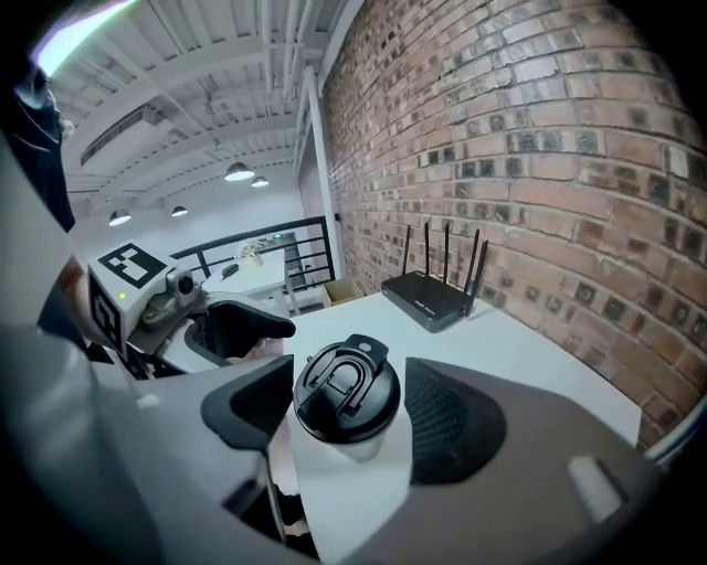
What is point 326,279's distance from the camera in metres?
1.868

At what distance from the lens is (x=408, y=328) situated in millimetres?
406

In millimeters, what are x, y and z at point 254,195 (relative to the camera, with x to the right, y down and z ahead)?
(-2413, -1988, 3465)

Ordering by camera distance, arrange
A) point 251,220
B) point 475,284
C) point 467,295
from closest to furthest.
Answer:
point 475,284 → point 467,295 → point 251,220

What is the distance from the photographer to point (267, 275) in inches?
33.53

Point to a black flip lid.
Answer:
(346, 391)

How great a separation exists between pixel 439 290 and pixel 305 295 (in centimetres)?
155.5

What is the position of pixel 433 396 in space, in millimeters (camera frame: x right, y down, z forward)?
(36, 54, 61)

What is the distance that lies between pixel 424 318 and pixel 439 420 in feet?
1.179

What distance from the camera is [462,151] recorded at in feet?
1.223

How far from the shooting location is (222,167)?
271.5 centimetres

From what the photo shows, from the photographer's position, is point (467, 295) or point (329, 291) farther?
point (329, 291)

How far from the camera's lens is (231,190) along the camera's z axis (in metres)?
3.163

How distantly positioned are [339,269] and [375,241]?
2.445 feet

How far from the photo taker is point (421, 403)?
69 mm

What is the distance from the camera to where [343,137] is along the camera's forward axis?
1070 millimetres

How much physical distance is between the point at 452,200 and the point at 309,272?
1.547m

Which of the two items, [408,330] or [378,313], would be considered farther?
[378,313]
